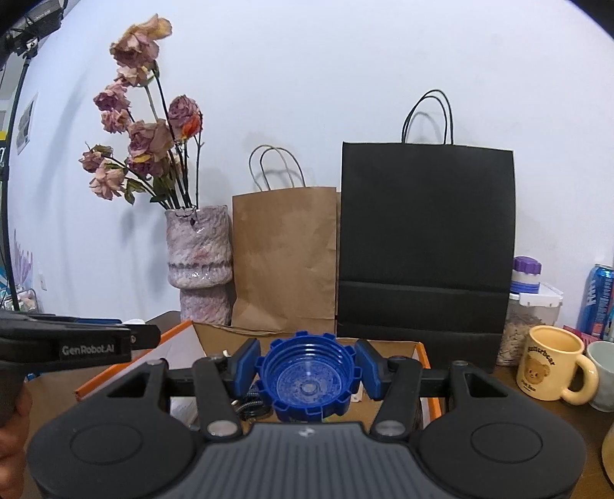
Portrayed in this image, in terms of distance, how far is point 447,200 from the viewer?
0.333m

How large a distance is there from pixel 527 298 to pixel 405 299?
18.5 cm

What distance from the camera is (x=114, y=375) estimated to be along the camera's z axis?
0.805 feet

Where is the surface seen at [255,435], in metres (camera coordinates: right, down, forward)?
(-0.011, 0.034, 0.053)

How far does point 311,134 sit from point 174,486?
52.9 centimetres

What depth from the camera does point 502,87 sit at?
33.9 centimetres

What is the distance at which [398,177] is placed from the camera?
0.352 meters

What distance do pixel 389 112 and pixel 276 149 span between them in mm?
219

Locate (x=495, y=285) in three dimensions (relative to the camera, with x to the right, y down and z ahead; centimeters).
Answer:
(25.4, 1.1, 32.8)

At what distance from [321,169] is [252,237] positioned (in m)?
0.173

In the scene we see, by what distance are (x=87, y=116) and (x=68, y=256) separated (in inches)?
21.99

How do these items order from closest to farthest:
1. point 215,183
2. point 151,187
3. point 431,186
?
point 431,186 → point 151,187 → point 215,183

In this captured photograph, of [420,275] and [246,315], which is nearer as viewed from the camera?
[420,275]

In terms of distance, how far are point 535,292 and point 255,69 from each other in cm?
65.4

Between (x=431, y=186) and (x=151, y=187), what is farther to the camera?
(x=151, y=187)

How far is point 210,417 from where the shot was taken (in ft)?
0.197

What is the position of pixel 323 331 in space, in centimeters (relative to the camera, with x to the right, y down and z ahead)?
(2.5, 8.8, 46.3)

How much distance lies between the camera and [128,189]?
439 millimetres

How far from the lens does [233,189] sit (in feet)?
1.792

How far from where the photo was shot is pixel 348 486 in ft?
0.130

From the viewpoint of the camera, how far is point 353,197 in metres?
0.376

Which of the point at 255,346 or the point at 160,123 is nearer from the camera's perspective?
the point at 255,346

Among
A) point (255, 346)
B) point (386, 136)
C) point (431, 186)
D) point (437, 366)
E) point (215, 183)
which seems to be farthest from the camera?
point (215, 183)
